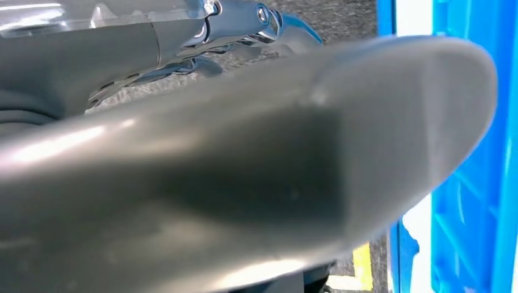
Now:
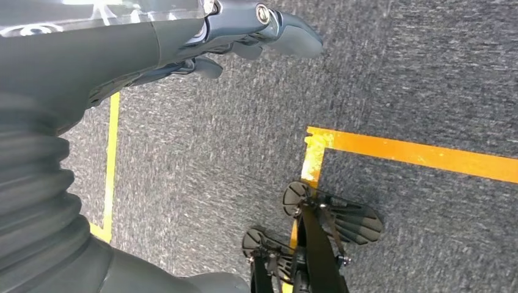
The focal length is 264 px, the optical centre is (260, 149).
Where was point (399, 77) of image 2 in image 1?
out of view
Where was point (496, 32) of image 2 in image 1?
out of view
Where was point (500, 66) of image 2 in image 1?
out of view
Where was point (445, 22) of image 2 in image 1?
out of view
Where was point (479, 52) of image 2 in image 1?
out of view
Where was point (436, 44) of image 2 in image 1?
out of view
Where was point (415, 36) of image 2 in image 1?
out of view
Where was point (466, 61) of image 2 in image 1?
out of view
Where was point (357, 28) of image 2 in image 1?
out of view
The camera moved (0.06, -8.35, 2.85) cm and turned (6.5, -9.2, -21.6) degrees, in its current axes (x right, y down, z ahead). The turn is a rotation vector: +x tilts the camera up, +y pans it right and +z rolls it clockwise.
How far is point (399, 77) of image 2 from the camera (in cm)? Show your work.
Same point in image 1: out of view, so can't triangulate
Estimated depth ≈ 53.1 cm
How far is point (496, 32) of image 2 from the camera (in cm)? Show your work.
Same point in image 1: out of view, so can't triangulate
Estimated depth ≈ 46.7 cm
